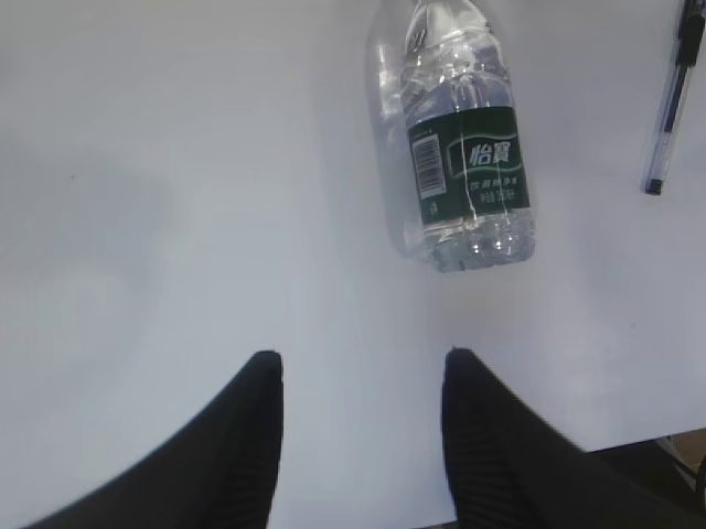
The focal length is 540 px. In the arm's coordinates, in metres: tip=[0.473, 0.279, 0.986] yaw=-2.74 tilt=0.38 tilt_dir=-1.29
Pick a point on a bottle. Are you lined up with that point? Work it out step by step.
Bottle: at (457, 94)
Where the gripper would land: (341, 301)
Error right in the image ≈ 0.057 m
Error up in the image ≈ 0.112 m
Image right, in the arm's axes = (cos(yaw), sin(yaw)) = (cos(-2.74), sin(-2.74)) = (-0.920, -0.391)
Image up, in the arm's axes = (-sin(yaw), cos(yaw)) = (0.391, -0.920)
Move = error right × image right + error up × image up = 0.057 × (-0.920, -0.391) + 0.112 × (0.391, -0.920) = (-0.009, -0.125) m
Target = tip + move = (0.473, 0.279) + (-0.009, -0.125) = (0.464, 0.154) m
Distance to move = √((-0.009)² + (-0.125)²) = 0.125 m
Lined up (within 0.02 m)? 0.125 ≥ 0.02, so no
